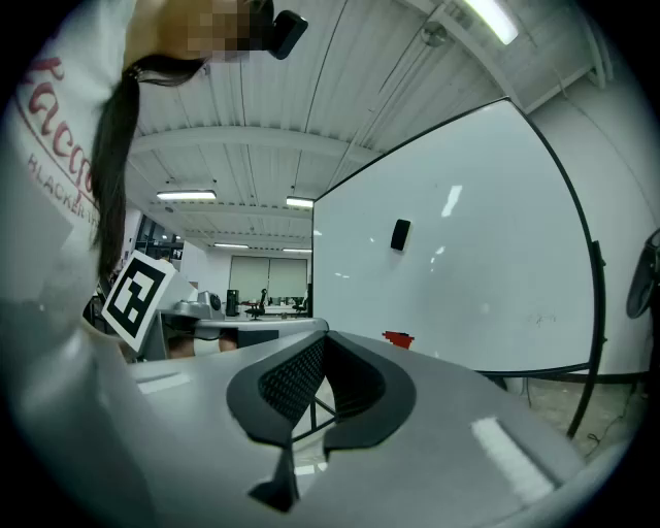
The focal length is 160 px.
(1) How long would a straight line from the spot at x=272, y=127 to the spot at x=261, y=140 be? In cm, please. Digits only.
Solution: 21.5
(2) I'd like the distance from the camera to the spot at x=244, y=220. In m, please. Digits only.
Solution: 3.503
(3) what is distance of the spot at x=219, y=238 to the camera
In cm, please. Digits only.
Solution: 390.0
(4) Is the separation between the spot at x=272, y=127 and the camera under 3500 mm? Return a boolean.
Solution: True
